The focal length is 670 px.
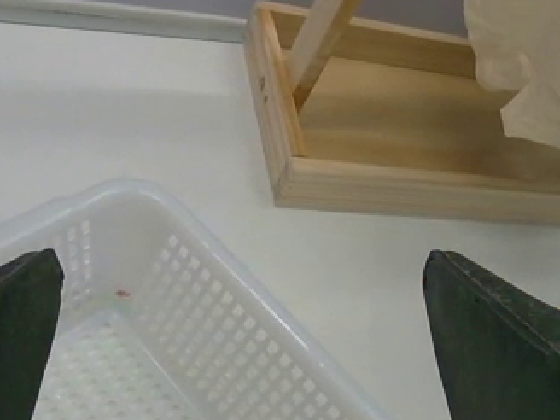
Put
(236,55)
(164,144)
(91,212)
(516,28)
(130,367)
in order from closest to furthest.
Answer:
(91,212) → (130,367) → (516,28) → (164,144) → (236,55)

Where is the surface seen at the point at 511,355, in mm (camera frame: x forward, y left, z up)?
(101, -35, -22)

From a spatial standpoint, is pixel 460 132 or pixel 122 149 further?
pixel 460 132

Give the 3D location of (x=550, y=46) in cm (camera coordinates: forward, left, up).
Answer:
(51.1, -20.8, 12.5)

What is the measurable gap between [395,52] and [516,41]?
23.6 cm

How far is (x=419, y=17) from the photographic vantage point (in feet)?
2.681

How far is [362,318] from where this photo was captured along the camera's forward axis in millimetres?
552

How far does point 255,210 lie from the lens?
58.3 centimetres

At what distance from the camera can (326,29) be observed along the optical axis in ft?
1.851

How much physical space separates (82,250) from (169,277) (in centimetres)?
5.8

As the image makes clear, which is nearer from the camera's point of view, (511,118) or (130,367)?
(130,367)

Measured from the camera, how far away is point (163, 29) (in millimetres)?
688

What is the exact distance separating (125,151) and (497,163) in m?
0.405

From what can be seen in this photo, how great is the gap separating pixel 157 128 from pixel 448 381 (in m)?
0.499

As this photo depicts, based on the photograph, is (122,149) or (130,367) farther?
(122,149)

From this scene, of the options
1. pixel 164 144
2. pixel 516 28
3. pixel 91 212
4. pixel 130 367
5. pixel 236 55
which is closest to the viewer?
pixel 91 212

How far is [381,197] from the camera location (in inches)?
24.13

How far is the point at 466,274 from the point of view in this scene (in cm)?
12.5

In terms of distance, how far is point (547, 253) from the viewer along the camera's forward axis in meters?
0.681

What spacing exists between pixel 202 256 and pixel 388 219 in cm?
26.3

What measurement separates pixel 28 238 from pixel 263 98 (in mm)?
322

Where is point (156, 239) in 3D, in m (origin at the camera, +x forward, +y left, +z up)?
(0.432, 0.080, -0.019)

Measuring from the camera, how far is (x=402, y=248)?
2.023 feet
